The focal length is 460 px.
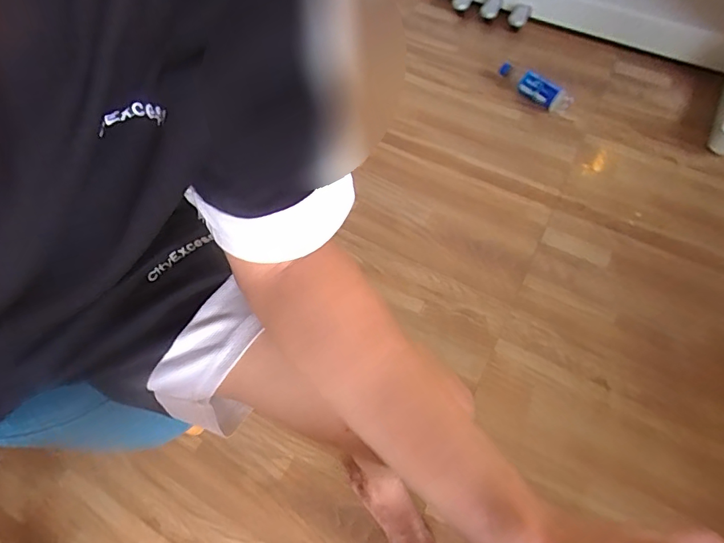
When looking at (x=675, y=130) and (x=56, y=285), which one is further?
(x=675, y=130)

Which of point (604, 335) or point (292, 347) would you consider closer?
point (292, 347)

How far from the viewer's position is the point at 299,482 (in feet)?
2.677

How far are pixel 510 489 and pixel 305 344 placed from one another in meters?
0.158

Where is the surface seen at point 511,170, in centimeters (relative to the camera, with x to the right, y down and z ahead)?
(36.6, -24.8, 111.6)

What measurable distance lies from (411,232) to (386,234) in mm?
59

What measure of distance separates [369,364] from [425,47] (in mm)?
1309

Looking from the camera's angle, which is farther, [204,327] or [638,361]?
[638,361]

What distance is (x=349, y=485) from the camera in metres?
0.802

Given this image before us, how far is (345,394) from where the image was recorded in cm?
30.8

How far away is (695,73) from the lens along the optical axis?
1.236 meters

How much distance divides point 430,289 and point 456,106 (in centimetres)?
58.8

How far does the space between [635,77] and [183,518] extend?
1.439m

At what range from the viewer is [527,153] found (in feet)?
3.643

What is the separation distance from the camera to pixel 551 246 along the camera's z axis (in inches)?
38.70

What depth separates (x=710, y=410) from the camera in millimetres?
809

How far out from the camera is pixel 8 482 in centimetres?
82.6

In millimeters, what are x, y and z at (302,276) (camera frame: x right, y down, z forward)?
(-43, 4, 331)

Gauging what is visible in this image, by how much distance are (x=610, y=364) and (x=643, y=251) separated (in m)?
0.250

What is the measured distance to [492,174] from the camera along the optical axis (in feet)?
3.680

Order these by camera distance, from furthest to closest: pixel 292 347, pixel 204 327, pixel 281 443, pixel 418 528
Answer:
1. pixel 281 443
2. pixel 418 528
3. pixel 204 327
4. pixel 292 347

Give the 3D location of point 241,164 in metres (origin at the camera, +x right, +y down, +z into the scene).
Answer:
(-0.069, -0.061, 0.260)

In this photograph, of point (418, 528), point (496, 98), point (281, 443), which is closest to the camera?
point (418, 528)
